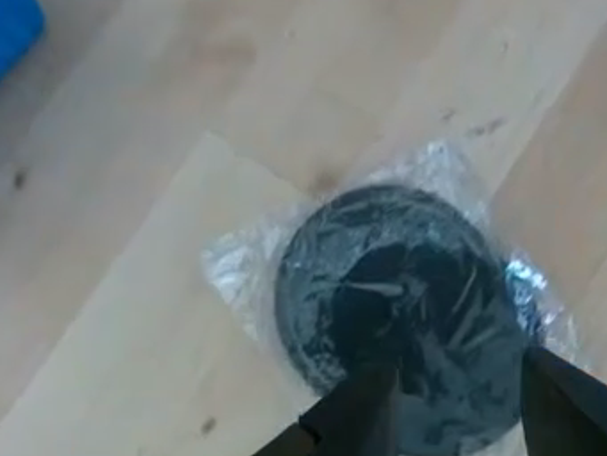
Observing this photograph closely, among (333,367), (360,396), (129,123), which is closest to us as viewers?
(360,396)

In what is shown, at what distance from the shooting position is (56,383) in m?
0.202

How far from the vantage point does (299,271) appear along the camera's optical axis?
19.2 cm

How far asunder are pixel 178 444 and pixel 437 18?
0.173 meters

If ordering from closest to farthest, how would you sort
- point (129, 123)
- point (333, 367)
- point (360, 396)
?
point (360, 396)
point (333, 367)
point (129, 123)

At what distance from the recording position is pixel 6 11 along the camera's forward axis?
0.180 meters

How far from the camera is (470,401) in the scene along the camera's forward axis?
0.607 ft

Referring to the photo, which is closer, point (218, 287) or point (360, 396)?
point (360, 396)

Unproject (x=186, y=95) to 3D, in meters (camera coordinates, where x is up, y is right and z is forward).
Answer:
(0.045, -0.039, 0.208)

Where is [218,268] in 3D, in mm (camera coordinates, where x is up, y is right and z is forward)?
(-14, -28, 202)

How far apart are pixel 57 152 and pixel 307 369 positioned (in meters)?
0.110

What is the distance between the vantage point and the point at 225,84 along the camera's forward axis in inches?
8.18

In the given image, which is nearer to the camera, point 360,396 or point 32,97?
point 360,396

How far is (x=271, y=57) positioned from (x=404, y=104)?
0.049 metres

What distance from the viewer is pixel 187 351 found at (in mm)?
201

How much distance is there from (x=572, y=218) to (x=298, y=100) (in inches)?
4.18

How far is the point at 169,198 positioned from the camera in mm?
206

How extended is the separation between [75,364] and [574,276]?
0.174 meters

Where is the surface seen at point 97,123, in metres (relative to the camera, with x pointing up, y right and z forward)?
(0.034, -0.067, 0.209)

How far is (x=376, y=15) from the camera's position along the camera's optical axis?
20.7 centimetres

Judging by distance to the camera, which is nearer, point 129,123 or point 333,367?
point 333,367

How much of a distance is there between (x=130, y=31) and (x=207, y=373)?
118 mm

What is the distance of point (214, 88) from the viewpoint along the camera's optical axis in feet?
0.682
